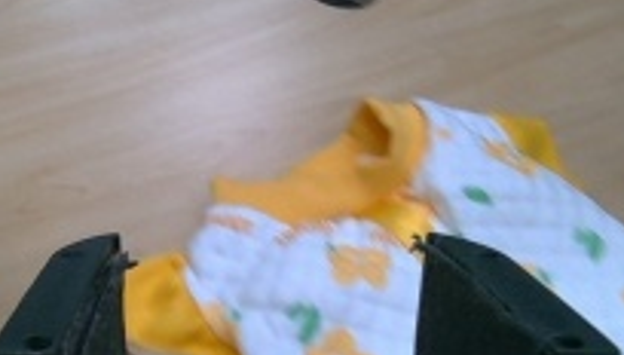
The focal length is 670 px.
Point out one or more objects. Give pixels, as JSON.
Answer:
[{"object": "dress", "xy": [411, 295]}]

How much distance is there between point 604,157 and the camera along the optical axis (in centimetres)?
38.6

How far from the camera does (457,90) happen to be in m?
0.409

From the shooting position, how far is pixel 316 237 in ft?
0.881

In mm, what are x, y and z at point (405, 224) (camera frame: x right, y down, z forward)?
(38, 20, 287)

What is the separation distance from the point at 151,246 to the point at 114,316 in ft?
0.630

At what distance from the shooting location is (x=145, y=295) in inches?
9.74

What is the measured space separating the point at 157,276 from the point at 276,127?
126 mm

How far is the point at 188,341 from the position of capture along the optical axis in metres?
0.238

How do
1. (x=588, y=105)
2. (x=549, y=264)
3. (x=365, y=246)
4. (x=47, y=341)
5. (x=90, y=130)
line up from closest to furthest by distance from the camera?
(x=47, y=341)
(x=365, y=246)
(x=549, y=264)
(x=90, y=130)
(x=588, y=105)

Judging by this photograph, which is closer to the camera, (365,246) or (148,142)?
(365,246)

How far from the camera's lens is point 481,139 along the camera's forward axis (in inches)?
12.90

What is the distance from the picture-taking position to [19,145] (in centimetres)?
30.8

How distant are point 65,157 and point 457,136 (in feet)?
0.599

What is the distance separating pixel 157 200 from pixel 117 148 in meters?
0.040

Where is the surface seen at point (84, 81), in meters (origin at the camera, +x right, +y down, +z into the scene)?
(-0.124, -0.053, 0.353)

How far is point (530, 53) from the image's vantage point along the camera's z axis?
45.5 centimetres

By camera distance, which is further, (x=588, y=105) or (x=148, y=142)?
(x=588, y=105)
